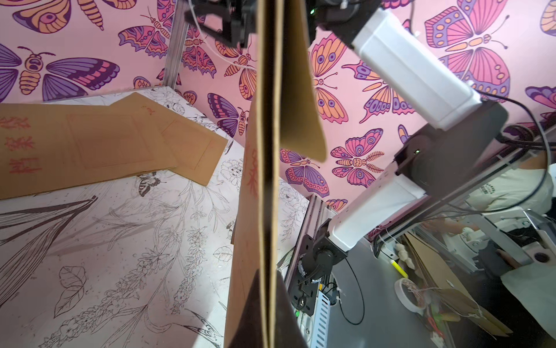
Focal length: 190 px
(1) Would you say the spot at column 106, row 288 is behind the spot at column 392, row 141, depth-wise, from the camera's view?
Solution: no
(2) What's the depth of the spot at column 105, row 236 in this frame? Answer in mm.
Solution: 359
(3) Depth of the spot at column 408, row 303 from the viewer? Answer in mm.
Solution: 612
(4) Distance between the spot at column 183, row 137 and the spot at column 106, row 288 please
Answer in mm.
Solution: 415
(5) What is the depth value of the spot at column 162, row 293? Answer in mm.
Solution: 349
